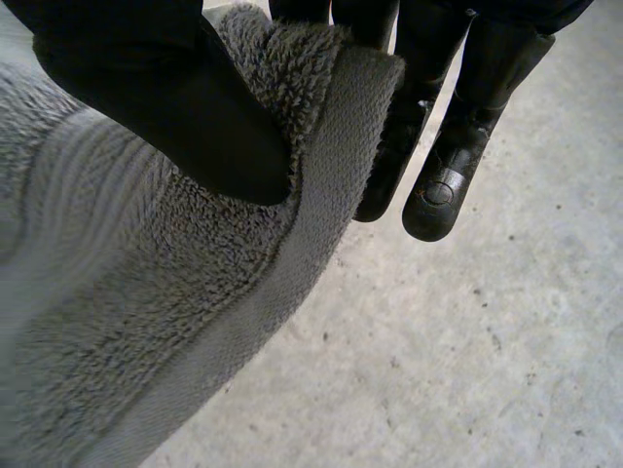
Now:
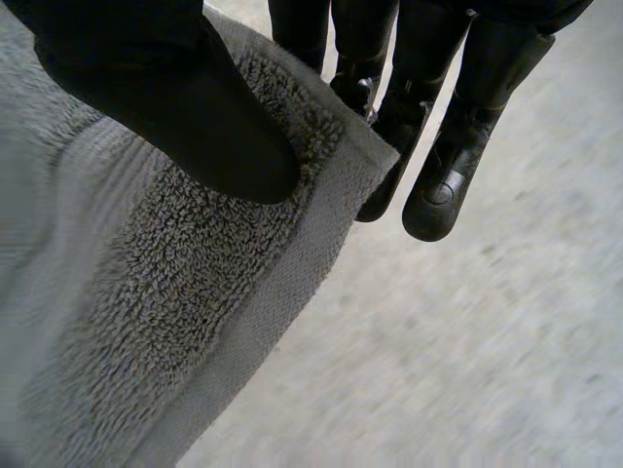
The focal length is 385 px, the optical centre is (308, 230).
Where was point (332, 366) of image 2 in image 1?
[310, 404]
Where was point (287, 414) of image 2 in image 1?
[260, 454]
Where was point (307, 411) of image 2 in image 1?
[280, 452]
